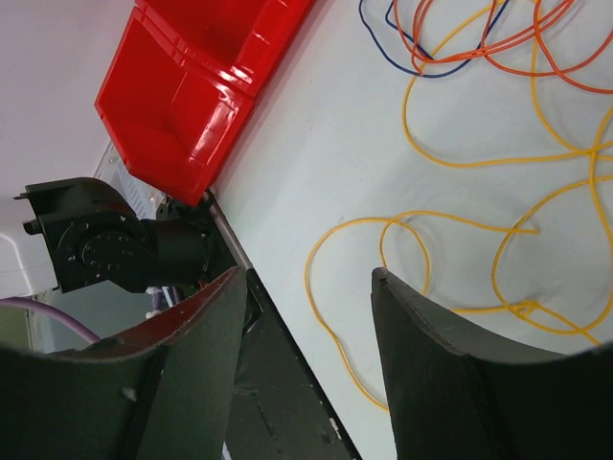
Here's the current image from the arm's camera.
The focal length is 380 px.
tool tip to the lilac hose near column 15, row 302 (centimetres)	24.2
